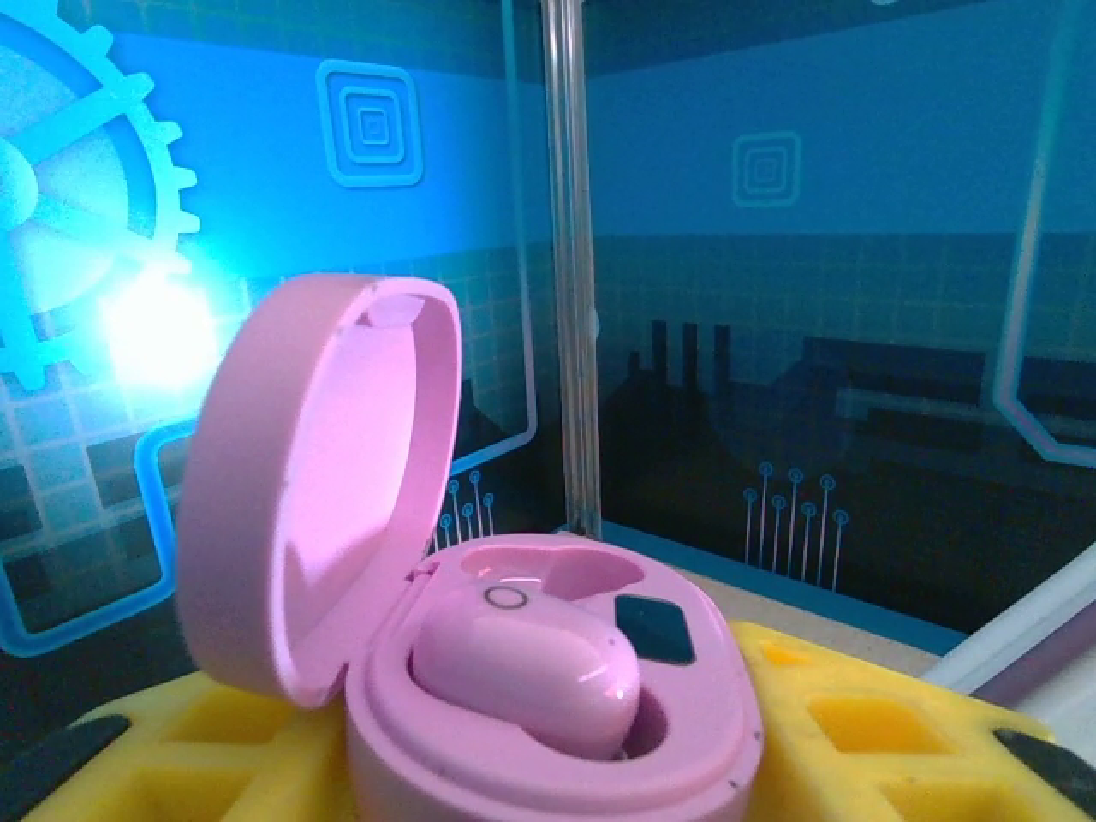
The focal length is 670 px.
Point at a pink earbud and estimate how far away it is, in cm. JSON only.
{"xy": [507, 651], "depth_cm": 5.9}
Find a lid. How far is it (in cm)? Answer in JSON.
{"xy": [355, 495], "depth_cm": 8.4}
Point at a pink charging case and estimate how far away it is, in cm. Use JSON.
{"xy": [317, 470], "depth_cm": 7.2}
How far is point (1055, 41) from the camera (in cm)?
53.3
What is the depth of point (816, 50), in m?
0.645
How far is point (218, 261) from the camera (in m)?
0.571
